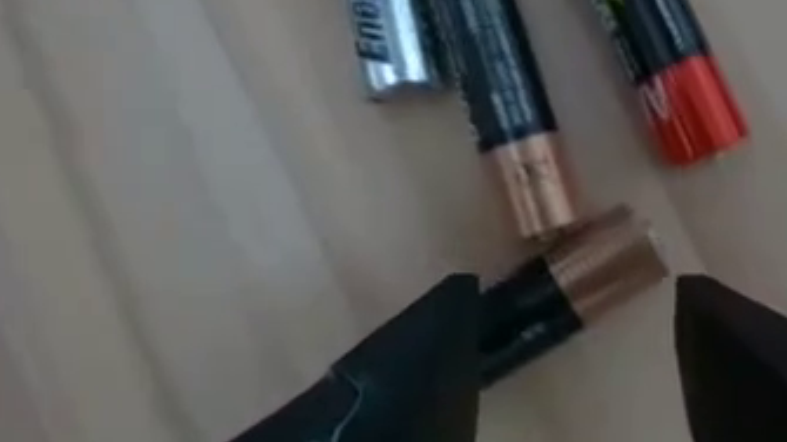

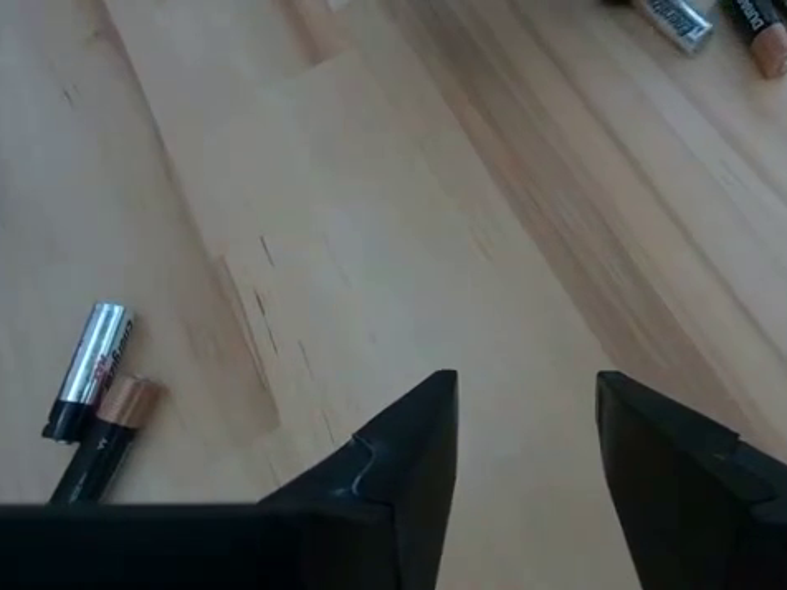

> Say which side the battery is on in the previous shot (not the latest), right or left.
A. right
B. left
A.
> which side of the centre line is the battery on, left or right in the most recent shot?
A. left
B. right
A.
